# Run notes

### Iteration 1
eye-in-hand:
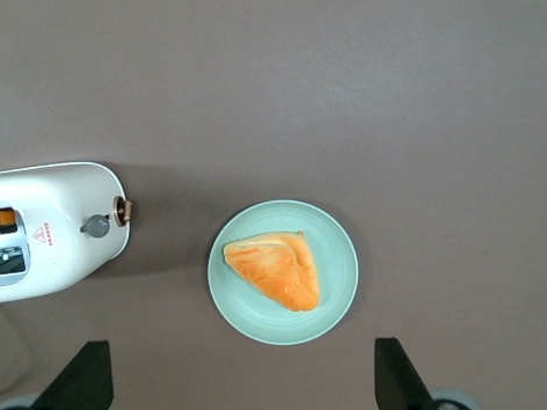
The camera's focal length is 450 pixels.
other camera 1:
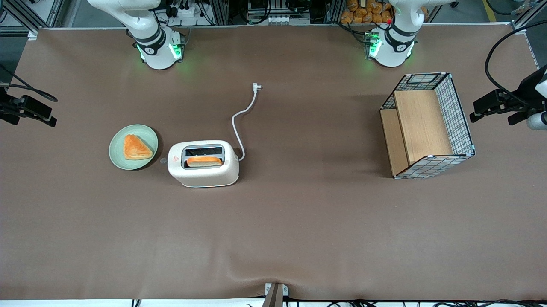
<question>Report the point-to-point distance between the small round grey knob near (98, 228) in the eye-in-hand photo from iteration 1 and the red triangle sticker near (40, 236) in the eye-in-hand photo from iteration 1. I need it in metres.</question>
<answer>It comes to 0.054 metres.</answer>

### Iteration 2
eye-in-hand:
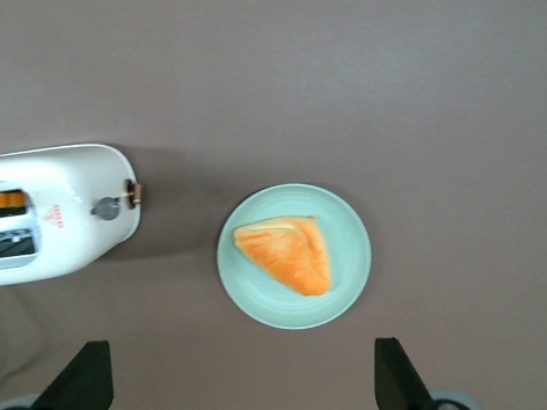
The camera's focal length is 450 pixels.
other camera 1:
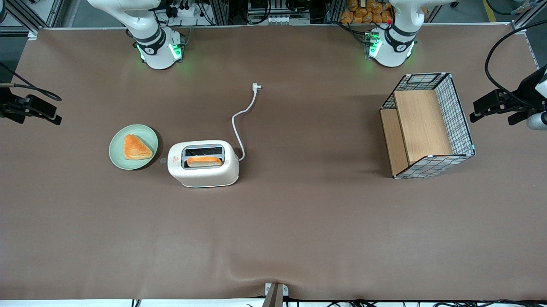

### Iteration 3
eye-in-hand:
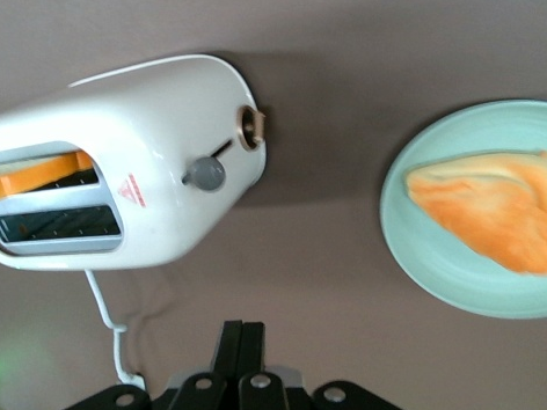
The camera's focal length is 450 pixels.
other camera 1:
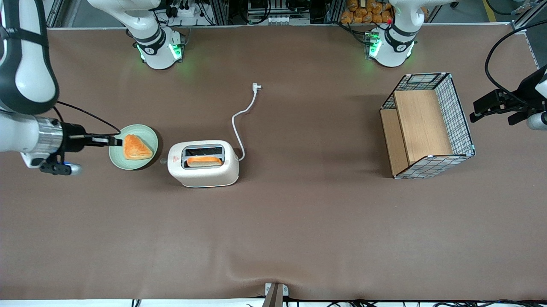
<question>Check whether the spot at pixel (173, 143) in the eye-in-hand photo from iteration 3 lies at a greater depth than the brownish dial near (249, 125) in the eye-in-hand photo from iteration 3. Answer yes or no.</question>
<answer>No.</answer>
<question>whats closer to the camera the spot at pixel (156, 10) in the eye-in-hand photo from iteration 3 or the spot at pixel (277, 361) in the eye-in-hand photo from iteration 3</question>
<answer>The spot at pixel (156, 10) in the eye-in-hand photo from iteration 3, by the look of it.</answer>
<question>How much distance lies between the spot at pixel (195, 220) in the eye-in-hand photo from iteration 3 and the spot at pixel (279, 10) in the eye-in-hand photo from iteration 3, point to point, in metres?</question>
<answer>Roughly 0.192 metres in a straight line.</answer>
